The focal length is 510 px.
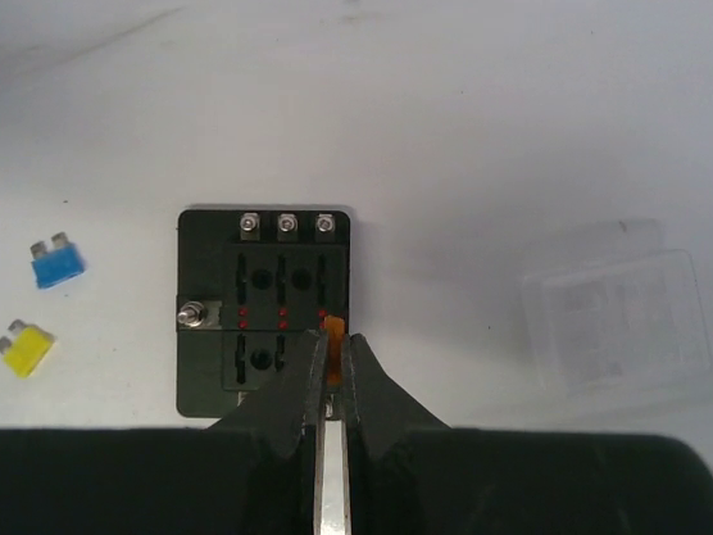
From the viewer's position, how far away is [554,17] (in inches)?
8.25

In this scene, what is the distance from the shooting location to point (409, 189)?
8.21 inches

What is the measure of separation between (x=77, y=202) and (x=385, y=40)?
0.475ft

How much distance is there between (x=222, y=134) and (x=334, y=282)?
0.080 meters

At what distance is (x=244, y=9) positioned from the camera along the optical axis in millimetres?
209

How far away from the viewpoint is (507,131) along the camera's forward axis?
209 millimetres

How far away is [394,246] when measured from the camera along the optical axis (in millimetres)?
208

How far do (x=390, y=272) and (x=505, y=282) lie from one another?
48 millimetres

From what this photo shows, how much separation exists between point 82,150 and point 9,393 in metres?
0.107

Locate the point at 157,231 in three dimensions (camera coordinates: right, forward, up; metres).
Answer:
(-0.083, 0.208, 0.015)

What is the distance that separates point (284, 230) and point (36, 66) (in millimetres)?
127

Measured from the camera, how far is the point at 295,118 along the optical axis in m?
0.209

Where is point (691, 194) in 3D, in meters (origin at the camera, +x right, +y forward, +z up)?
(0.138, 0.209, 0.030)

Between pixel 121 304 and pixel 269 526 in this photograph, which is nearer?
pixel 269 526

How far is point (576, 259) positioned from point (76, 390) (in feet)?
0.708

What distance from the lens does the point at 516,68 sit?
20.9cm

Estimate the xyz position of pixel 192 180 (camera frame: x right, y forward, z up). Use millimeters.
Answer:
(-68, 208, 36)

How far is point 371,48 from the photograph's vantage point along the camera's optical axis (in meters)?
0.209

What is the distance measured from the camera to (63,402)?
0.678 feet

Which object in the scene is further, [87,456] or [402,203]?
[402,203]

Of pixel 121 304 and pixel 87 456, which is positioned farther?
pixel 121 304
